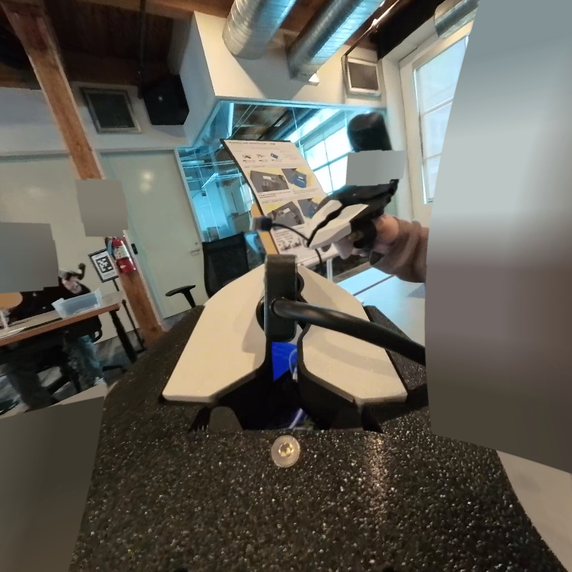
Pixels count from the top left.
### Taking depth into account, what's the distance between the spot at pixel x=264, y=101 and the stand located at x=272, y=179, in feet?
9.3

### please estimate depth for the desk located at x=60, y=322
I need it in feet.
4.5

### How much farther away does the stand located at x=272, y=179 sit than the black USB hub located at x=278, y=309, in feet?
2.2

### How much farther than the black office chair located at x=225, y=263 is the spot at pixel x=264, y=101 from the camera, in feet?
3.1

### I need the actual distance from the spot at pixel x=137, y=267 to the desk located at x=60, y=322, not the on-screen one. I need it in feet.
3.5

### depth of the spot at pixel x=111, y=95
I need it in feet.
10.0

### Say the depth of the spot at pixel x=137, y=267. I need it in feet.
7.6

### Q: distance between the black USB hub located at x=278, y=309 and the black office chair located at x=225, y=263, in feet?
6.2

